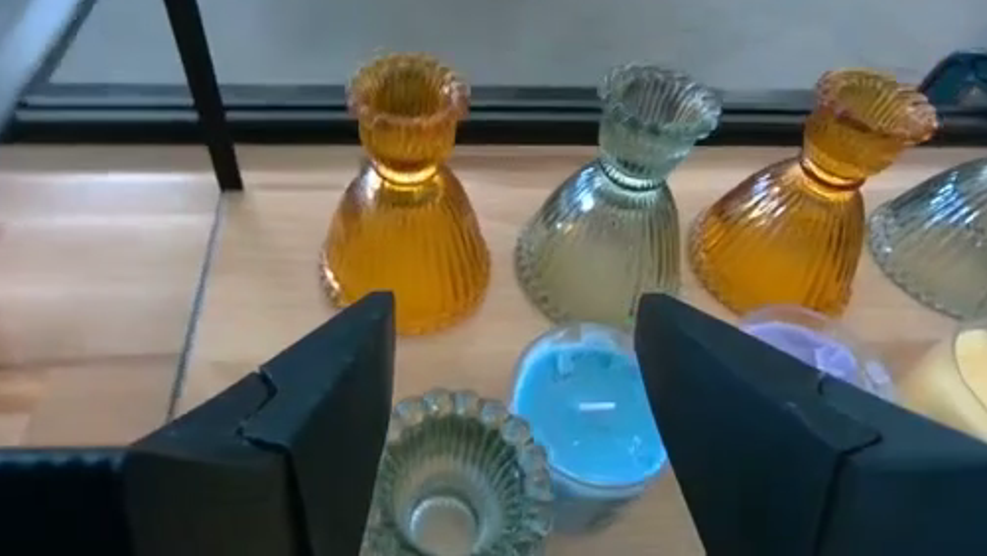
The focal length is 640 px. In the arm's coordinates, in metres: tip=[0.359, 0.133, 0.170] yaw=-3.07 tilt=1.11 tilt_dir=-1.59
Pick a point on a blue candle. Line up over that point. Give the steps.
Blue candle: pixel (580, 397)
Going straight down, the gripper lands at: (473, 423)
Error right in the image ~ 0.041 m
Error up in the image ~ 0.029 m
Image right, in the arm's axes = (cos(yaw), sin(yaw)) = (cos(-3.07), sin(-3.07)) = (-0.997, -0.072)
Image up, in the arm's axes = (-sin(yaw), cos(yaw)) = (0.072, -0.997)
Move = error right * image right + error up * image up = 0.041 * (-0.997, -0.072) + 0.029 * (0.072, -0.997) = (-0.039, -0.032) m
Goal = tip + move = (0.359, 0.133) + (-0.039, -0.032) = (0.320, 0.101) m
Length of the move = sqrt((-0.039)**2 + (-0.032)**2) = 0.050 m
Already lined up (within 0.02 m)? 0.050 >= 0.02, so no
